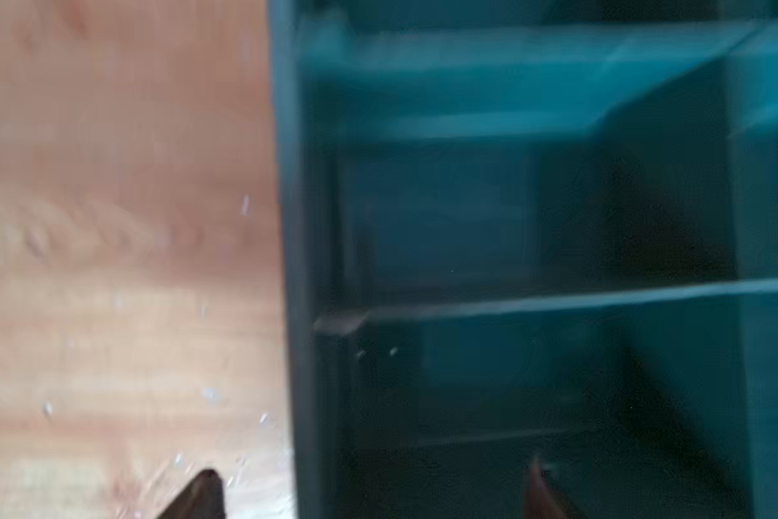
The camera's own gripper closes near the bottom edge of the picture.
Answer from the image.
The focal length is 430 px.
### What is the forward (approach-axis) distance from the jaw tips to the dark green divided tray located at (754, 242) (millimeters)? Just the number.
41

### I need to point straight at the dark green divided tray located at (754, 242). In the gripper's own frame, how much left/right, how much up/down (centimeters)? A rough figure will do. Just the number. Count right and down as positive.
(+11, -4)

